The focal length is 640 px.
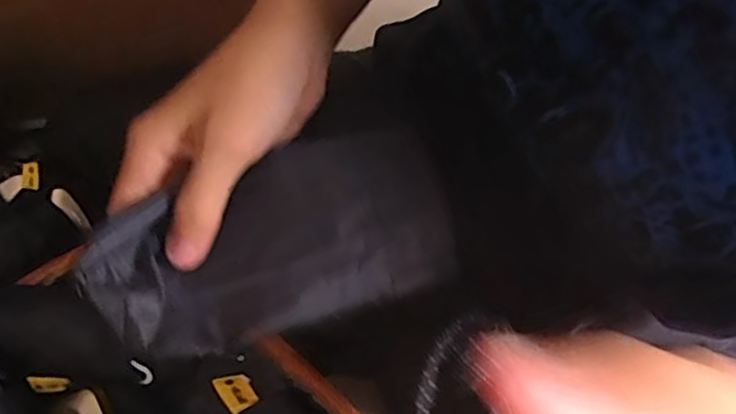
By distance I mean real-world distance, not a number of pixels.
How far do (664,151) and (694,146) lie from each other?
0.015m

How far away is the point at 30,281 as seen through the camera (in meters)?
0.430

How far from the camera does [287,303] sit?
284 millimetres

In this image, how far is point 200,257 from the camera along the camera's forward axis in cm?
27.6

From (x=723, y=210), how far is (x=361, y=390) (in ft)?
1.178

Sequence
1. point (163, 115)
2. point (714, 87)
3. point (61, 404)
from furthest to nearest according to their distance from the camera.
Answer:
1. point (61, 404)
2. point (163, 115)
3. point (714, 87)

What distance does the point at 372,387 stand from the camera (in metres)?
0.550

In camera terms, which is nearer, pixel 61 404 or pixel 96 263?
pixel 96 263

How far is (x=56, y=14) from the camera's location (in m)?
0.482

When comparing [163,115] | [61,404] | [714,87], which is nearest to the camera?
[714,87]

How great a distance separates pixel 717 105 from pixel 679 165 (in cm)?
2.9

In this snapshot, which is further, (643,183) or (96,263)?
(643,183)

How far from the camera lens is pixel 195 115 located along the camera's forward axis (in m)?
0.275

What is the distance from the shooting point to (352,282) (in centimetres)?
29.5

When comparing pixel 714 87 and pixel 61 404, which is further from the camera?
pixel 61 404

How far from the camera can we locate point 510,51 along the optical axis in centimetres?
37.0

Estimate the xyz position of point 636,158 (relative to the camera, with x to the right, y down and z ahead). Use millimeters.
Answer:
(124, -22, 294)

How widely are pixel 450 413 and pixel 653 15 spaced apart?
0.334m

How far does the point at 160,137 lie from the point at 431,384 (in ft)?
1.010

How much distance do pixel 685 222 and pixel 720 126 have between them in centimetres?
4.7

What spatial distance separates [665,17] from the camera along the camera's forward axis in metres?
0.246

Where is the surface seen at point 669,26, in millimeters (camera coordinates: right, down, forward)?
(118, -70, 249)

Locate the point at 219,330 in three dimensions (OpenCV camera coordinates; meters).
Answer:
(-0.064, 0.053, 0.274)
